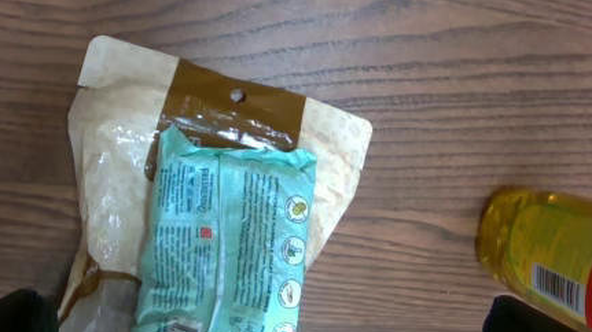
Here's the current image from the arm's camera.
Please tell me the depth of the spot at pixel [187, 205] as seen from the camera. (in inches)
7.7 inches
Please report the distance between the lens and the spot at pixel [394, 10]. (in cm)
24.8 centimeters
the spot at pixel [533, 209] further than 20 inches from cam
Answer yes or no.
no
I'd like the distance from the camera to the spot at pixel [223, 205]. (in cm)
19.8 centimeters
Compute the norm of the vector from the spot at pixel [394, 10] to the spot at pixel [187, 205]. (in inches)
6.1 inches
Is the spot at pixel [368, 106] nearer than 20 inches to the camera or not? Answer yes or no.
yes
